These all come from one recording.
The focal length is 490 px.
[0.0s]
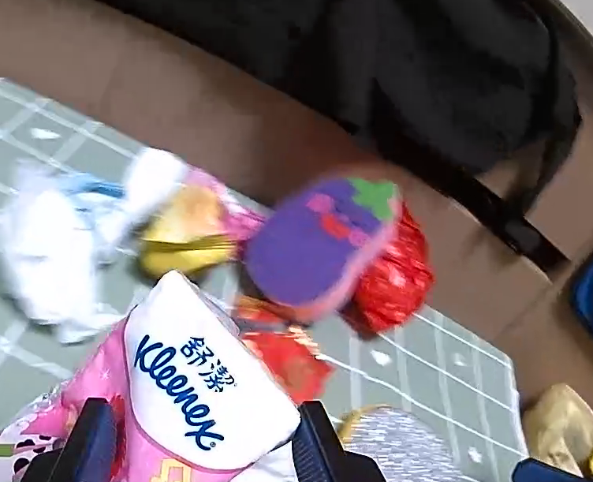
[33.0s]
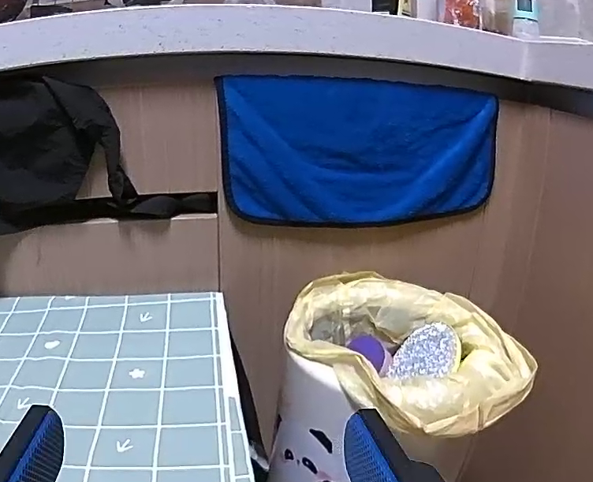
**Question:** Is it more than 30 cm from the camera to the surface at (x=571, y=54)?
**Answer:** yes

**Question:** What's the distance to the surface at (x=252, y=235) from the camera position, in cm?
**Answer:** 57.5 cm

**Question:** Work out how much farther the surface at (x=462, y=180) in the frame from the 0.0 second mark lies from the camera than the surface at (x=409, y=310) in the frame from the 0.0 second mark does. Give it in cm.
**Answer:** 6.0 cm

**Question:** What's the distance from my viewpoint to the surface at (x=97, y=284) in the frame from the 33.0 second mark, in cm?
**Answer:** 54.9 cm

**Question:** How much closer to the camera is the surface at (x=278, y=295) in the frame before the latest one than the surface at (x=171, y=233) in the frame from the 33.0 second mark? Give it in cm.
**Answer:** 26.7 cm

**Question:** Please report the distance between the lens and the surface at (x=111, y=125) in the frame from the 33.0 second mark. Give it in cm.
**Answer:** 47.6 cm

